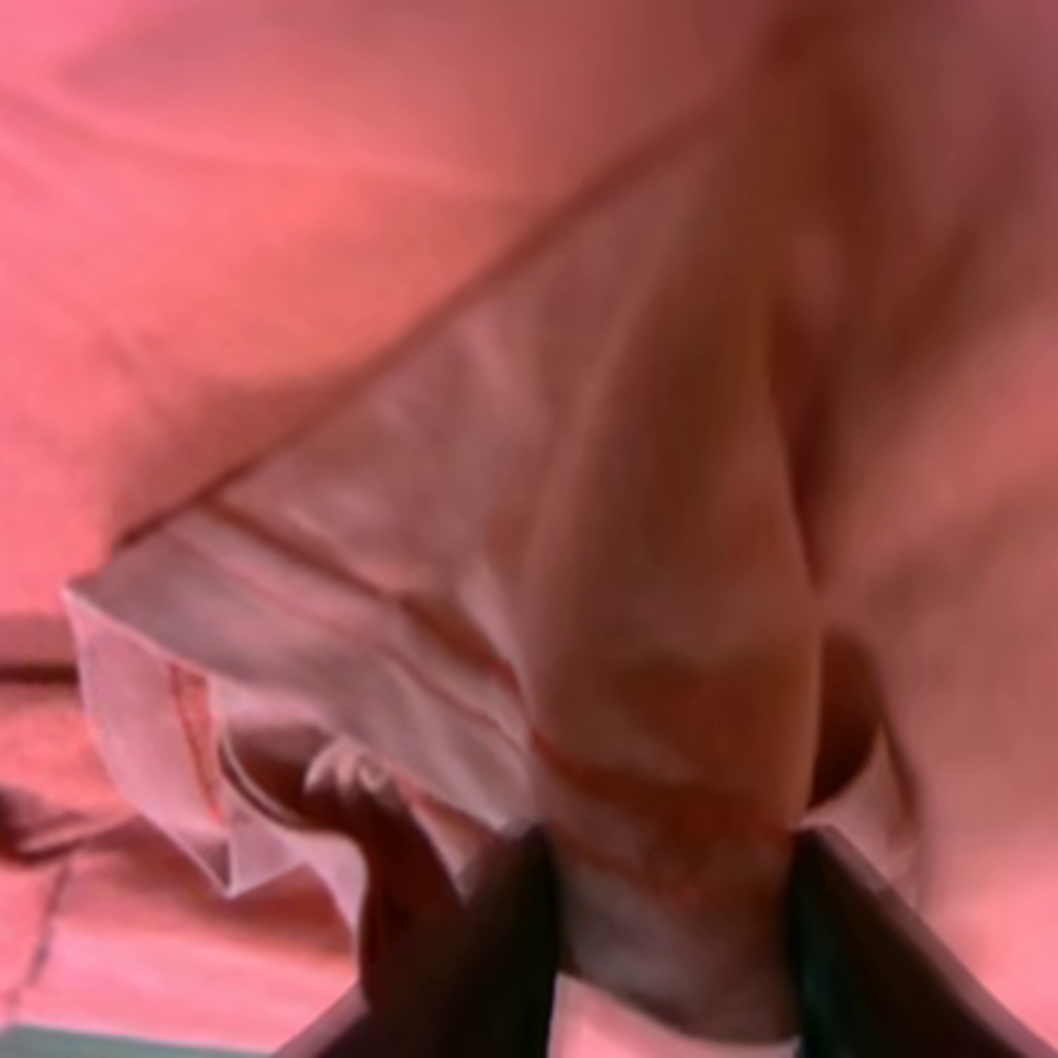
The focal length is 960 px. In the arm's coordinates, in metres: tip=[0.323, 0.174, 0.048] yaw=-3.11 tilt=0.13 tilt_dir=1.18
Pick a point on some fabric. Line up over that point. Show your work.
Fabric: at (974, 445)
Going straight down, the gripper lands at: (665, 874)
Error right in the image ≈ 0.033 m
Error up in the image ≈ 0.031 m
Image right, in the arm's axes = (cos(yaw), sin(yaw)) = (cos(-3.11), sin(-3.11)) = (-1.000, -0.032)
Image up, in the arm's axes = (-sin(yaw), cos(yaw)) = (0.032, -1.000)
Move = error right × image right + error up × image up = 0.033 × (-1.000, -0.032) + 0.031 × (0.032, -1.000) = (-0.032, -0.032) m
Target = tip + move = (0.323, 0.174) + (-0.032, -0.032) = (0.291, 0.142) m
Length of the move = √((-0.032)² + (-0.032)²) = 0.045 m
Lined up before moving (within 0.02 m)? 0.045 ≥ 0.02, so no
